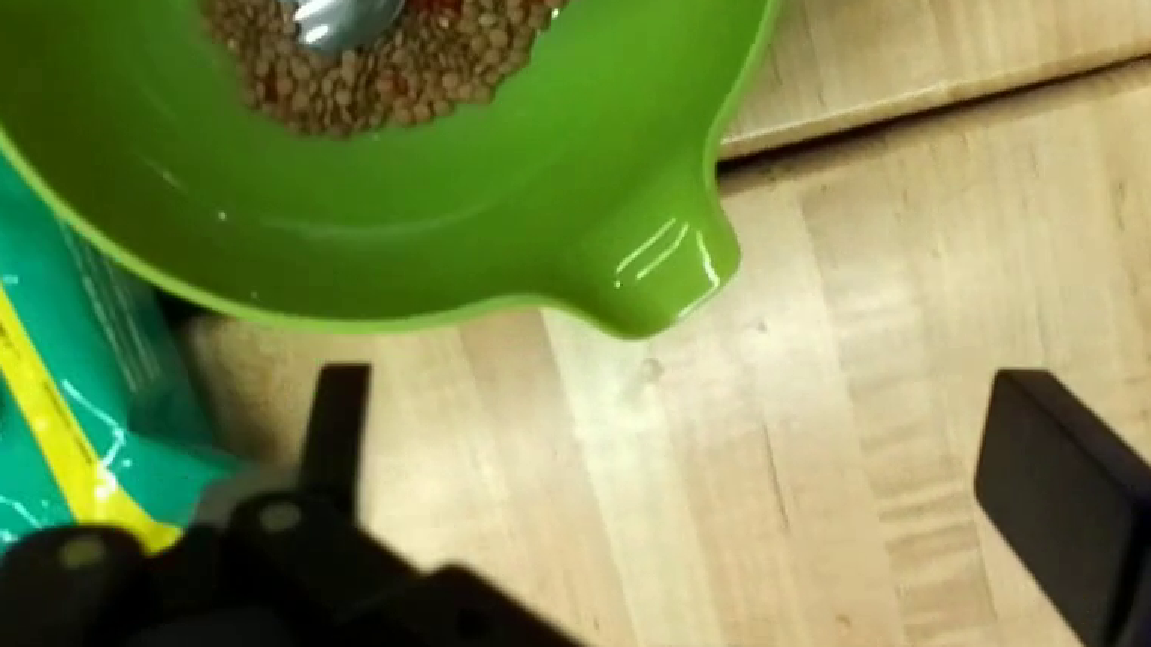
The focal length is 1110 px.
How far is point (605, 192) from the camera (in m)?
0.260
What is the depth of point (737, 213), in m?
0.317
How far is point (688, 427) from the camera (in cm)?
33.3
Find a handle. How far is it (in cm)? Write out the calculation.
Location: (655, 257)
Opposite edges: (586, 318), (719, 206)
Size in the image = sqrt((719 - 586)^2 + (318 - 206)^2) = 174 px
Actual size ≈ 3.7 cm
Distance from the camera = focal length * actual size / size in the image = 1110 * 3.7 / 174 = 23.6 cm
